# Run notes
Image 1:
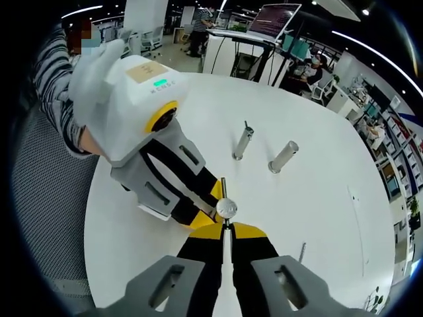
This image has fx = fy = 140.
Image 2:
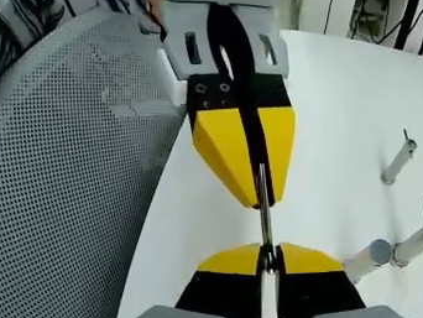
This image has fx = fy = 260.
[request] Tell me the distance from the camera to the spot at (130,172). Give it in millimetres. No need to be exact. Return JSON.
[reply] {"answer_mm": 283}
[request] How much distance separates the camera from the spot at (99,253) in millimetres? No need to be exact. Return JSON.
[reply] {"answer_mm": 229}
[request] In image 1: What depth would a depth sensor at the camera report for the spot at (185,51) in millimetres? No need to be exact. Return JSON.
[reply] {"answer_mm": 2803}
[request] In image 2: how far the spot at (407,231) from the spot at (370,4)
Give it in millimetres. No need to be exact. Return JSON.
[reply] {"answer_mm": 2440}
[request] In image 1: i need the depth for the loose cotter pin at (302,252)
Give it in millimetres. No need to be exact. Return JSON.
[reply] {"answer_mm": 160}
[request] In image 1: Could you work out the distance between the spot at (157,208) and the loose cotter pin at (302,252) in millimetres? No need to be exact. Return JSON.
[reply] {"answer_mm": 219}
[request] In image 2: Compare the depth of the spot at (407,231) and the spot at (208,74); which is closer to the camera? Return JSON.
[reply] {"answer": "spot at (208,74)"}
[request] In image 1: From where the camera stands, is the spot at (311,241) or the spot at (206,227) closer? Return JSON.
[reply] {"answer": "spot at (206,227)"}
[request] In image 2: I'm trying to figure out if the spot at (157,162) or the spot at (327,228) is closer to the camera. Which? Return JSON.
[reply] {"answer": "spot at (327,228)"}
